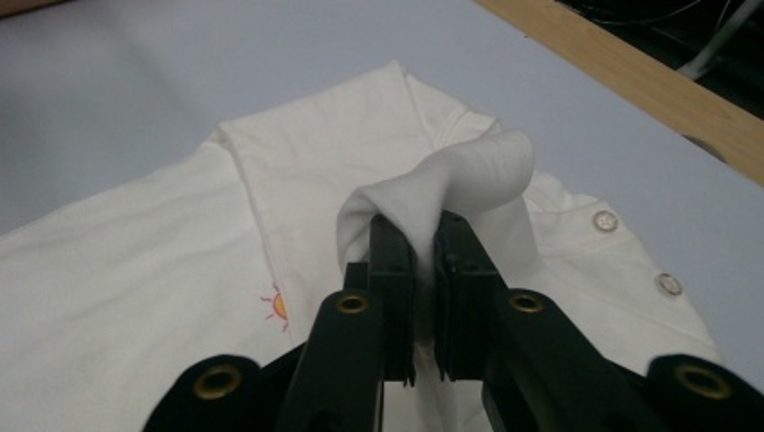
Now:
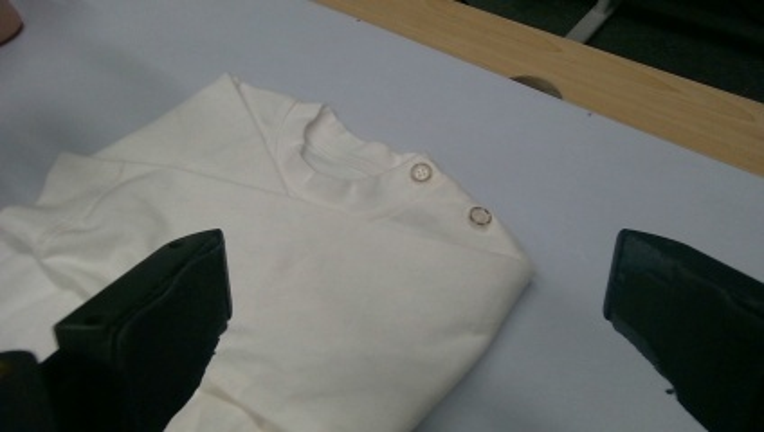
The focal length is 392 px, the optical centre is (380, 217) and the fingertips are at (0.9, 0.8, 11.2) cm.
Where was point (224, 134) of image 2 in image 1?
[389, 124]
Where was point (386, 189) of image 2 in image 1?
[564, 230]
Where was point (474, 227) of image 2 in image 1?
[663, 295]
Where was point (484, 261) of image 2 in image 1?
[677, 343]
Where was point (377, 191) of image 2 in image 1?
[555, 230]
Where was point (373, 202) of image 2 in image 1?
[549, 240]
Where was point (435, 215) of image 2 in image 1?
[616, 270]
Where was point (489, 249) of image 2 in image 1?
[679, 327]
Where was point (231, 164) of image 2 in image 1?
[395, 159]
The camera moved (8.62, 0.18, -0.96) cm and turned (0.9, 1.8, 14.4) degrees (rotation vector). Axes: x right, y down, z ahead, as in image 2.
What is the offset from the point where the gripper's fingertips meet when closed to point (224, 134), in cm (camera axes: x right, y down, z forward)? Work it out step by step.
In image 1: (389, 124)
Lens distortion: small
Corrected for the turn = (389, 124) rotated by (-0.9, -1.8, -14.4) degrees = (354, 133)
Shift in x = 354 - 224 = 130 px
Pixels from centre = 354 - 380 = -26 px
Depth = (focal length * move right - pixels from centre * move ahead) / shift = (392 * 8.62 - (-26) * (-0.96)) / 130 = (3379.04 - 24.96) / 130 = 3354.08 / 130 = 25.8 cm
Right of the camera = (x - centre x) * depth / focal length = (224 - 380) * 25.8 / 392 = -10.3 cm
Down from the camera = (y - centre y) * depth / focal length = (134 - 217) * 25.8 / 392 = -5.5 cm
Offset = (right, down, depth) - fingertips = (-10.3, -5.5, 25.8) - (0.9, 0.8, 11.2) = (-11.2, -6.3, 14.6) cm
If I closed now, would that point be between the fingertips? no
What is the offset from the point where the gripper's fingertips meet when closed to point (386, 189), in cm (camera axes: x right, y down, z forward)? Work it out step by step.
In image 1: (564, 230)
Lens distortion: small
Corrected for the turn = (564, 230) rotated by (-0.9, -1.8, -14.4) degrees = (548, 192)
Shift in x = 548 - 386 = 162 px
Pixels from centre = 548 - 380 = 168 px
Depth = (focal length * move right - pixels from centre * move ahead) / shift = (392 * 8.62 - 168 * (-0.96)) / 162 = (3379.04 - (-161.28)) / 162 = 3540.32 / 162 = 21.9 cm
Right of the camera = (x - centre x) * depth / focal length = (386 - 380) * 21.9 / 392 = 0.3 cm
Down from the camera = (y - centre y) * depth / focal length = (189 - 217) * 21.9 / 392 = -1.6 cm
Offset = (right, down, depth) - fingertips = (0.3, -1.6, 21.9) - (0.9, 0.8, 11.2) = (-0.6, -2.4, 10.7) cm
If I closed now, would that point be between the fingertips? no
